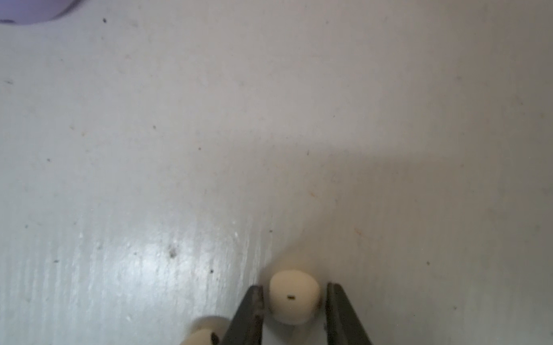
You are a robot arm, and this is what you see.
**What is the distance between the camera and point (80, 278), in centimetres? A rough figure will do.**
10

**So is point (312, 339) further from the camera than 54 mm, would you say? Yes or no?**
Yes.

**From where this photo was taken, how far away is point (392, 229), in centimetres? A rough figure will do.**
10

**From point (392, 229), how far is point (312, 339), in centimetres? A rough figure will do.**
5

